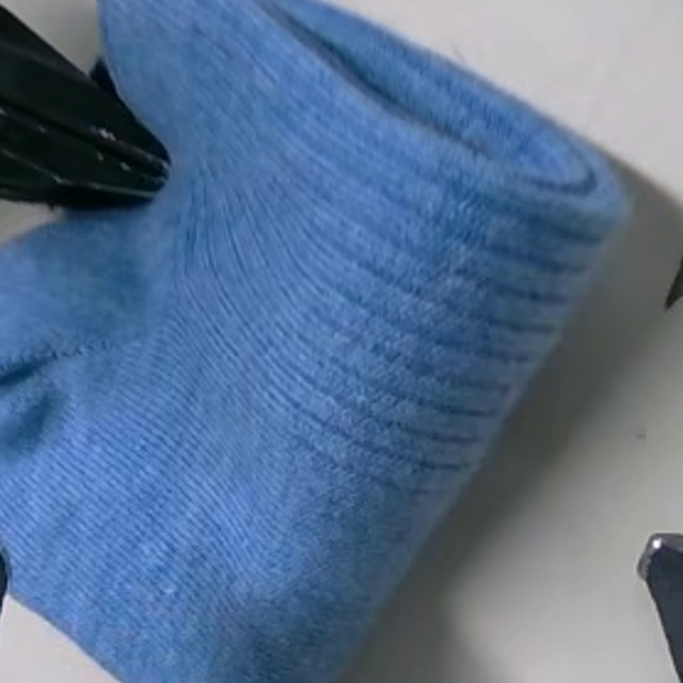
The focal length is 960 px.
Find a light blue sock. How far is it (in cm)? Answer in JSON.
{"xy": [212, 401], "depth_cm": 12.9}
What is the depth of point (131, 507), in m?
0.14
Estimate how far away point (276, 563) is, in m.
0.12
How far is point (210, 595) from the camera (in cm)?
12.3
